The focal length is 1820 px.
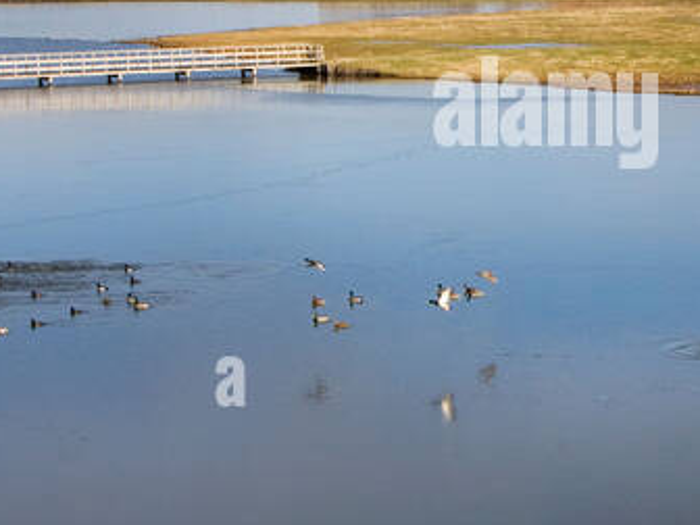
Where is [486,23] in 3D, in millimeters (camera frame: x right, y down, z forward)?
(5825, -10138, 76754)

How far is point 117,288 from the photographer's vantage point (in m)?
23.6

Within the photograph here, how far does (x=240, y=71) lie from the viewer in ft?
190

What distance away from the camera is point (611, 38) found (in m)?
66.6

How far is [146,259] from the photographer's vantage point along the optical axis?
1014 inches

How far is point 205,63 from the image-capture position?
193 feet

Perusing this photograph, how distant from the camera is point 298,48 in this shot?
6076 centimetres

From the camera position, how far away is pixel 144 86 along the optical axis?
56.5 meters

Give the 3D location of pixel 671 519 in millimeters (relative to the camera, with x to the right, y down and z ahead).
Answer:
(2460, 1967, 13742)

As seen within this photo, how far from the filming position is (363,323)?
21054 mm

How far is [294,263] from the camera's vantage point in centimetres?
2522
